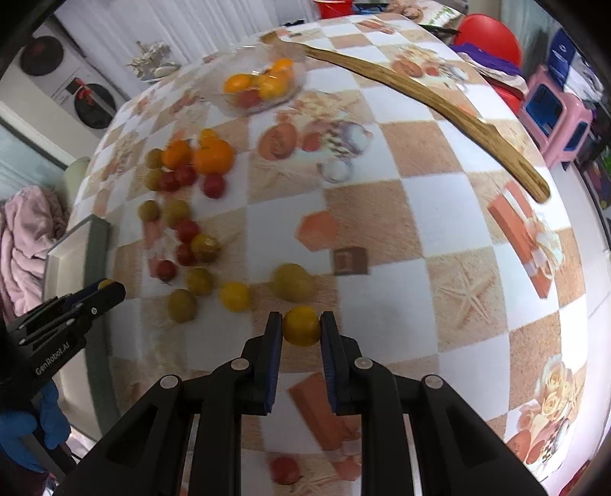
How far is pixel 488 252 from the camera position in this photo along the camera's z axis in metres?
0.13

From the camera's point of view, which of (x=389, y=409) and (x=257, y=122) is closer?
(x=389, y=409)

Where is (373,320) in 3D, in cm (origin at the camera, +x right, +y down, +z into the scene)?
(4.8, 3.9, 14.5)

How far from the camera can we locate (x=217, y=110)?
0.25 meters

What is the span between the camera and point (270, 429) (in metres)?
0.14

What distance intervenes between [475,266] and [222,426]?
0.574 ft

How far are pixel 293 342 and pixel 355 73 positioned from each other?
0.973ft

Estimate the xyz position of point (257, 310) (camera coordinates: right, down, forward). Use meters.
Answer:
(-0.031, 0.036, 0.166)

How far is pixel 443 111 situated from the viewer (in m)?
0.16

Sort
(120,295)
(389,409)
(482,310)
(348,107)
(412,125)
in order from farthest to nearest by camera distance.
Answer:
(348,107) → (412,125) → (120,295) → (482,310) → (389,409)

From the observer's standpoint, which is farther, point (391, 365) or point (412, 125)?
point (412, 125)

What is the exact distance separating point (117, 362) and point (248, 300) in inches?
7.59

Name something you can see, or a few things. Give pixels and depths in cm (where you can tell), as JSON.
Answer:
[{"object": "long wooden stick", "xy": [439, 105], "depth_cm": 16.4}, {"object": "blue glove", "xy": [13, 427]}, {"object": "larger olive-yellow fruit", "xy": [292, 282], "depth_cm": 14.6}, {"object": "small yellow fruit", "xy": [301, 326], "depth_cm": 11.5}]

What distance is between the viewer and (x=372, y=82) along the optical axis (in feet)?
0.67

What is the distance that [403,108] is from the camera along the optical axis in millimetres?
184

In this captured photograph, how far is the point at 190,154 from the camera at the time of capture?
220 millimetres

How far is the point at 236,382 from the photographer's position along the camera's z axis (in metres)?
0.07

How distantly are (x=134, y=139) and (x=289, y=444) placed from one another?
0.48 metres
